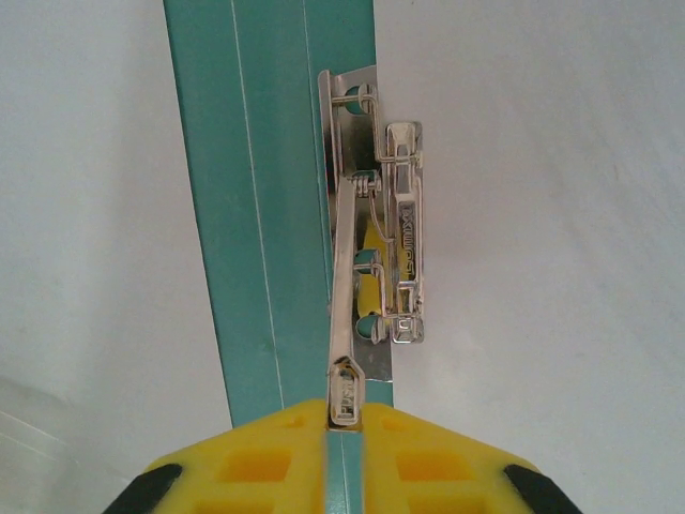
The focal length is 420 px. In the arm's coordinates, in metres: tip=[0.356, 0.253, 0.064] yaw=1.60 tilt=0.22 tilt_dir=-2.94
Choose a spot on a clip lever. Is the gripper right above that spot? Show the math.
Clip lever: pixel (344, 274)
Where the gripper would land: (345, 423)
Offset right in the picture: about -0.001 m
Offset up in the picture: about 0.030 m
Picture right, in the arm's axes = (cos(yaw), sin(yaw)) = (cos(1.60), sin(1.60)) = (-0.029, 1.000)
Picture up, in the arm's axes = (-sin(yaw), cos(yaw)) = (-1.000, -0.029)
Move = offset right * picture right + offset up * picture up = -0.001 * (-0.029, 1.000) + 0.030 * (-1.000, -0.029) = (-0.030, -0.002) m
New position = tip + move = (0.356, 0.253) + (-0.030, -0.002) = (0.326, 0.251) m
Distance to move = sqrt((-0.030)^2 + (-0.002)^2) = 0.030 m
Lined up (within 0.02 m)? 0.030 >= 0.02, so no
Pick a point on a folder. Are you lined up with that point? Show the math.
Folder: pixel (269, 162)
Where the gripper would land: (345, 423)
Offset right in the picture: about -0.024 m
Offset up in the picture: about 0.058 m
Picture right, in the arm's axes = (cos(yaw), sin(yaw)) = (cos(1.60), sin(1.60)) = (-0.029, 1.000)
Picture up, in the arm's axes = (-sin(yaw), cos(yaw)) = (-1.000, -0.029)
Move = offset right * picture right + offset up * picture up = -0.024 * (-0.029, 1.000) + 0.058 * (-1.000, -0.029) = (-0.057, -0.026) m
New position = tip + move = (0.356, 0.253) + (-0.057, -0.026) = (0.299, 0.227) m
Distance to move = sqrt((-0.057)^2 + (-0.026)^2) = 0.063 m
Lined up (within 0.02 m)? 0.063 >= 0.02, so no
